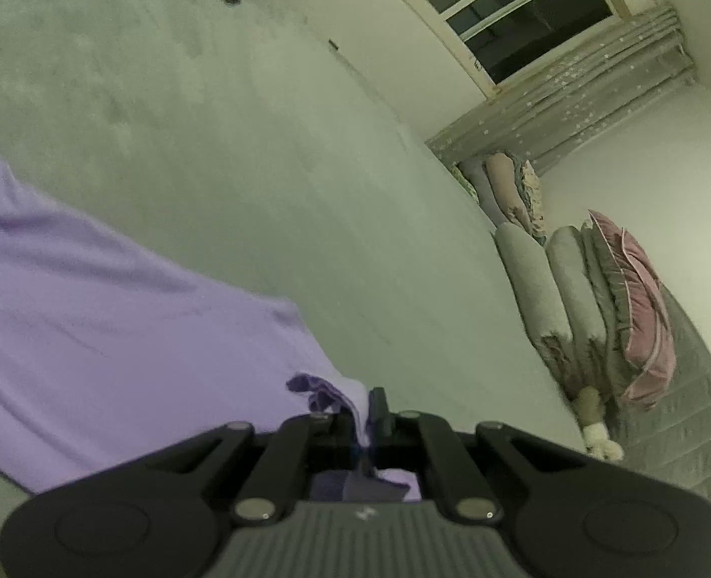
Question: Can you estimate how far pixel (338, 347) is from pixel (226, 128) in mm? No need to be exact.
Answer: 250

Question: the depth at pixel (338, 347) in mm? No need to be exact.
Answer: 311

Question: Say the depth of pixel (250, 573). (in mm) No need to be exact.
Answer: 42

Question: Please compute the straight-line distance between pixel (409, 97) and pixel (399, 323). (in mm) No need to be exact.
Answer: 2289

